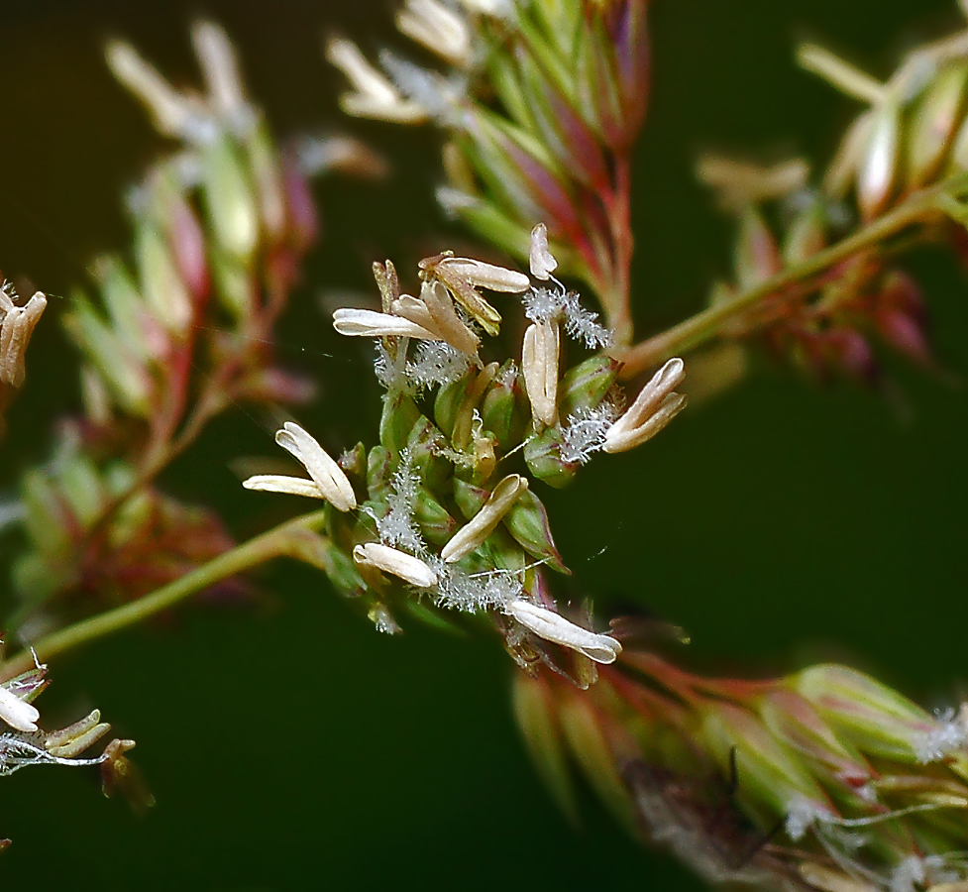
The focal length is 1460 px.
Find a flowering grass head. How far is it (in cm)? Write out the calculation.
Position in the image: (475, 452)
Opposite edges: (447, 618), (534, 230)
Size in pixels = sqrt((534 - 447)^2 + (618 - 230)^2) = 398 px
Real size: about 1.2 cm
Depth = focal length * real size / size in pixels = 1460 * 1.2 / 398 = 4.4 cm
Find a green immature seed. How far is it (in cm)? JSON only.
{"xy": [534, 530], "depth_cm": 4.2}
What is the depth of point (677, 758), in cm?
5.4
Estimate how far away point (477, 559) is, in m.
0.042
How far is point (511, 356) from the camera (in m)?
0.043
